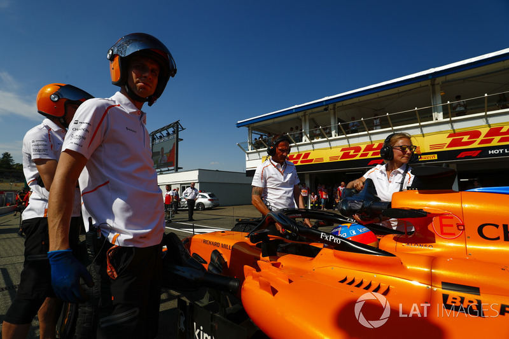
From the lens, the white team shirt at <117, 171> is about 119.5 cm away.
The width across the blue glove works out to 13.6 cm.
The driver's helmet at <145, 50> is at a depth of 135.8 cm.
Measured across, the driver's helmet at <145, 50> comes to 29.3 cm.
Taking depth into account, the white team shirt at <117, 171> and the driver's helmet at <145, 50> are 58.5 cm apart.
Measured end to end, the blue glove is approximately 20.1 cm.
